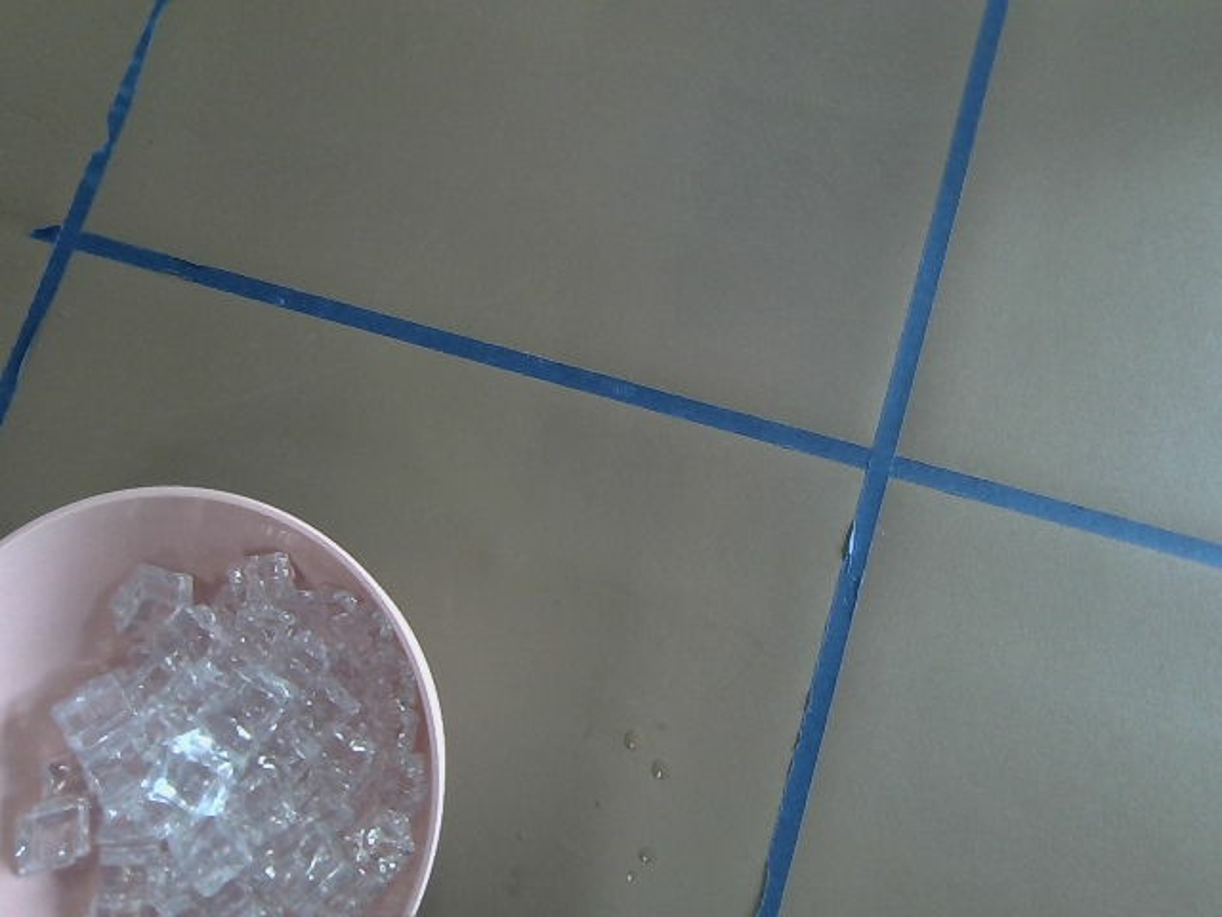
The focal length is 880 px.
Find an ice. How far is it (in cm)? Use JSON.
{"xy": [52, 831], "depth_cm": 34.3}
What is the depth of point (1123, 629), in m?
0.385
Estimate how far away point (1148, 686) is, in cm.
38.1
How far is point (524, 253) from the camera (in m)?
0.421
